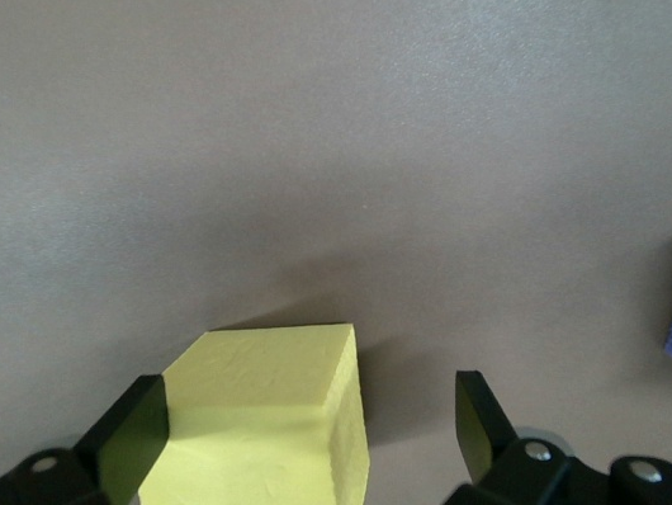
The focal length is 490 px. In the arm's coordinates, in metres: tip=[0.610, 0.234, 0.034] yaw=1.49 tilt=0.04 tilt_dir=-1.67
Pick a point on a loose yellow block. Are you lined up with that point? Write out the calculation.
Loose yellow block: at (264, 416)
Going straight down, the gripper lands at: (311, 381)
Gap right in the image ~ -0.011 m
Gap up in the image ~ 0.003 m
Image right, in the arm's axes = (cos(yaw), sin(yaw)) = (cos(1.49), sin(1.49)) = (0.081, 0.997)
Image up, in the arm's axes = (-sin(yaw), cos(yaw)) = (-0.997, 0.081)
Move = gap right * image right + gap up * image up = -0.011 * (0.081, 0.997) + 0.003 * (-0.997, 0.081) = (-0.004, -0.011) m
Goal = tip + move = (0.610, 0.234) + (-0.004, -0.011) = (0.606, 0.223) m
Length of the move = sqrt((-0.004)**2 + (-0.011)**2) = 0.012 m
Lined up (within 0.02 m)? 0.012 < 0.02, so yes
